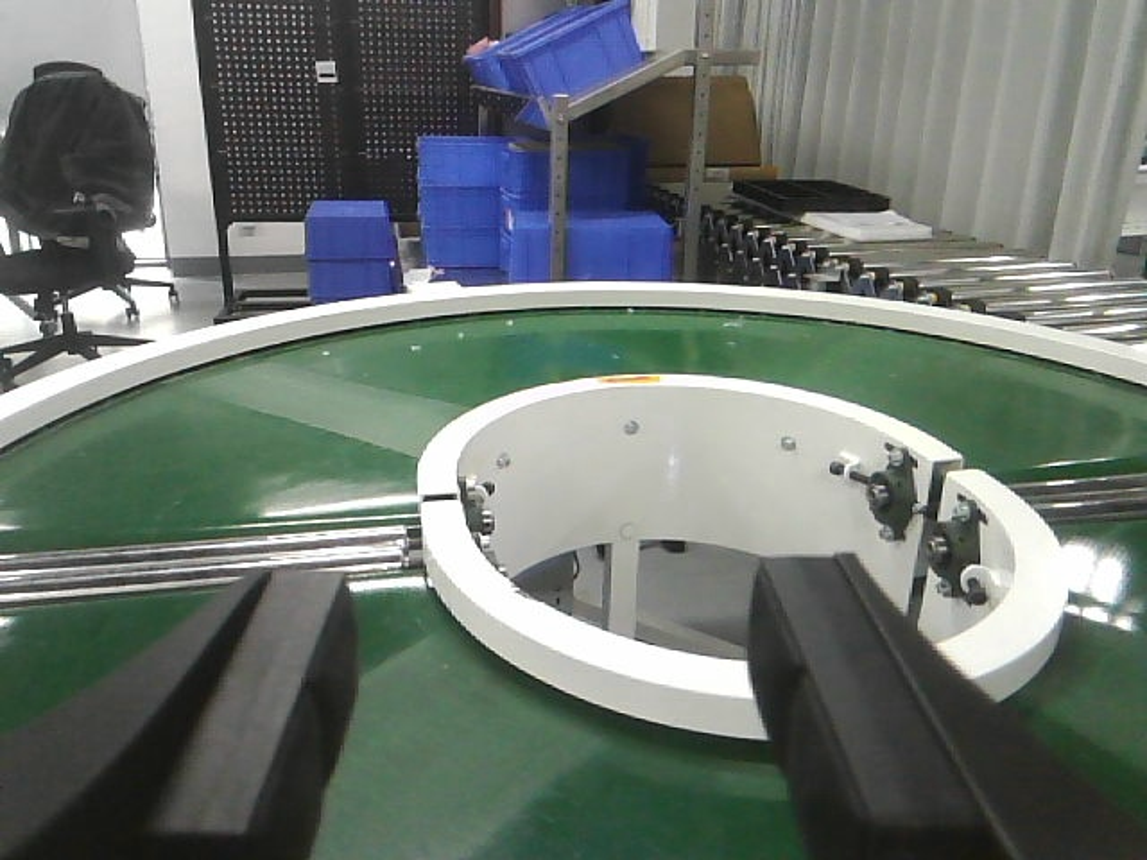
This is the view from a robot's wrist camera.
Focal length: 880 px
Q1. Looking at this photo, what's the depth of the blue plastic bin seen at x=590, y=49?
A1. 100.4 inches

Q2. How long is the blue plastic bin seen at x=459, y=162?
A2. 12.4 inches

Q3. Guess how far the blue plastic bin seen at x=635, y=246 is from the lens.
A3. 101.6 inches

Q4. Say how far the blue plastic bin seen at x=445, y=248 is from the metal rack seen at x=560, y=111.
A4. 54.1 inches

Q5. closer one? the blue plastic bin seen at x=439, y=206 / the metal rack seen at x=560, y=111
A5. the metal rack

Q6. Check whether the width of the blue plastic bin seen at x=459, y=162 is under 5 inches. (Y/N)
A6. N

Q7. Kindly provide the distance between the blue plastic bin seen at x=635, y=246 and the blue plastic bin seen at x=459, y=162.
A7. 48.5 inches

